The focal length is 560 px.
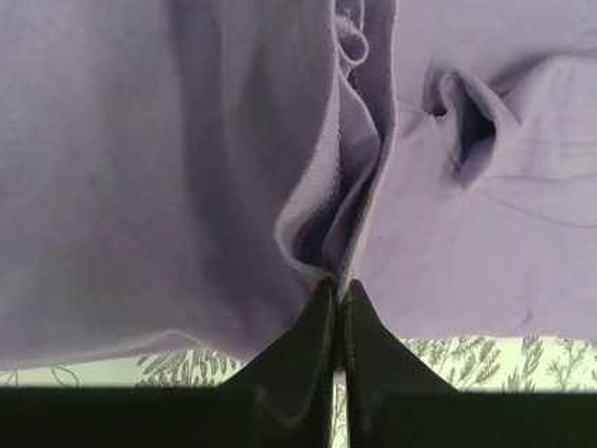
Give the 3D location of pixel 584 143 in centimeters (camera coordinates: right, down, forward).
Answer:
(16.2, -4.5, 30.1)

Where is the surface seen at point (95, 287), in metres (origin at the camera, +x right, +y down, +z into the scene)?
(-0.065, 0.020, 0.186)

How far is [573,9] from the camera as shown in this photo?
0.965 feet

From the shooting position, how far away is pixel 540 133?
282mm

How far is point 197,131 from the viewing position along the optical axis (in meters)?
0.186

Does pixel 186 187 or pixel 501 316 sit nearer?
pixel 186 187

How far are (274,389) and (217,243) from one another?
114 mm

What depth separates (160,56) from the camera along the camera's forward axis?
0.609ft

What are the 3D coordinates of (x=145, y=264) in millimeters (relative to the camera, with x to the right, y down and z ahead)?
(-51, 13, 190)

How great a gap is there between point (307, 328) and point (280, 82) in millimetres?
70

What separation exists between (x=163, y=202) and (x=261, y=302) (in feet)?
0.155

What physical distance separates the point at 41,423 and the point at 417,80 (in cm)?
24.0

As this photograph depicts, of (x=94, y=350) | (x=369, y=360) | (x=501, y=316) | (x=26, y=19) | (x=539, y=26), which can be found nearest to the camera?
(x=369, y=360)

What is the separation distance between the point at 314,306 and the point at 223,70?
0.270 ft

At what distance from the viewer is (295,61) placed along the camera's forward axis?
0.141 metres

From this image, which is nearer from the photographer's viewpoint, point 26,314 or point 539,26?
point 26,314

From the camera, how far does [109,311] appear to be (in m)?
0.188

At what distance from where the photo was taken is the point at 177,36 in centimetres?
18.5

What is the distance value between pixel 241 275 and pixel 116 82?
7.4 centimetres

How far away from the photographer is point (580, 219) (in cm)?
31.9

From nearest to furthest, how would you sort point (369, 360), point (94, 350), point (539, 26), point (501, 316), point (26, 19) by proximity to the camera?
point (369, 360) < point (26, 19) < point (94, 350) < point (539, 26) < point (501, 316)

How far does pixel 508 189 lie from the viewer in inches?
11.17
